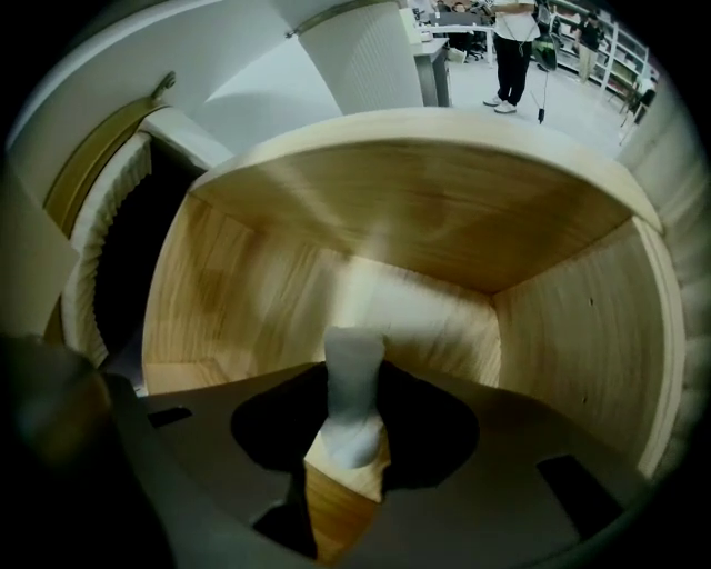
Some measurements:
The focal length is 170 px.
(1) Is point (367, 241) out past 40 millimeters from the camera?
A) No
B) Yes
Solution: B
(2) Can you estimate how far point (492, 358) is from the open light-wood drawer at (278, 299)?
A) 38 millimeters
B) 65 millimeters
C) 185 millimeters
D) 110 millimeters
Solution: C
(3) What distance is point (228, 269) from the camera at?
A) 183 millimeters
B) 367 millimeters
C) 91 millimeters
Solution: A
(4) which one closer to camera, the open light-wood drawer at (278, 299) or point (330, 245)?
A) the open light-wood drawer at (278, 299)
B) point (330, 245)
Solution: B
